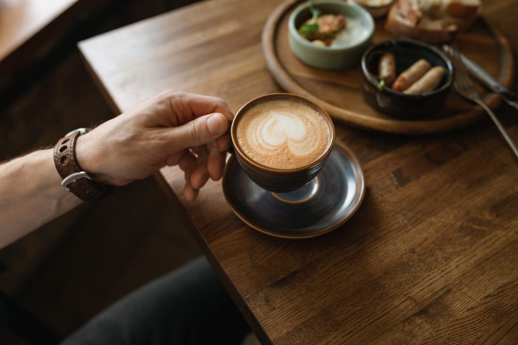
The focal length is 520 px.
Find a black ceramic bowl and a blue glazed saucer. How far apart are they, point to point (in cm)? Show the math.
Black ceramic bowl: at (402, 62), depth ≈ 64.7 cm
Blue glazed saucer: at (301, 201), depth ≈ 53.8 cm
Gap in the image plane ≈ 21.3 cm
Depth gap = 64.7 - 53.8 = 10.9 cm
Straight-line distance = sqrt(gap in the image plane^2 + depth gap^2) = sqrt(21.3^2 + 10.9^2) = 23.9 cm
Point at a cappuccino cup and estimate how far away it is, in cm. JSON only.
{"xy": [282, 140], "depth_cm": 50.3}
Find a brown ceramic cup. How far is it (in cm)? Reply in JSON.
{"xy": [280, 175], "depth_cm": 46.9}
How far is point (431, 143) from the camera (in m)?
0.61
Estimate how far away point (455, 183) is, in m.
0.57
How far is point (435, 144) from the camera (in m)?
0.61
